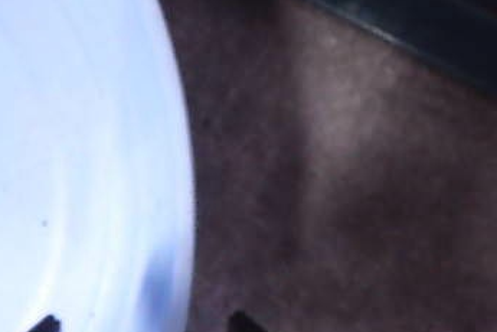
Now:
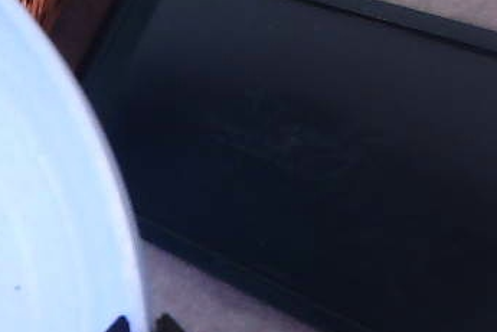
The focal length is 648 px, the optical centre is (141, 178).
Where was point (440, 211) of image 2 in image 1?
out of view
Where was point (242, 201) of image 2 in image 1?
out of view
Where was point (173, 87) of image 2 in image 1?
out of view
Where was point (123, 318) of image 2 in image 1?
on the gripper
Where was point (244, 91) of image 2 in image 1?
out of view
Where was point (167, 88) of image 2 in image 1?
out of view
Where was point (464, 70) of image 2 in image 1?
out of view
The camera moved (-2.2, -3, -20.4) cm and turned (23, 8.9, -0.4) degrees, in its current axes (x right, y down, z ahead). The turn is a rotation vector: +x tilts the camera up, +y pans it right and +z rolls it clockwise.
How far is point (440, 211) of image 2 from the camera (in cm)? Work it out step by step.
Same point in image 1: out of view, so can't triangulate
Depth ≈ 29.5 cm
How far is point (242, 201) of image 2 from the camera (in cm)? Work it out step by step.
Same point in image 1: out of view, so can't triangulate
Depth ≈ 32.9 cm
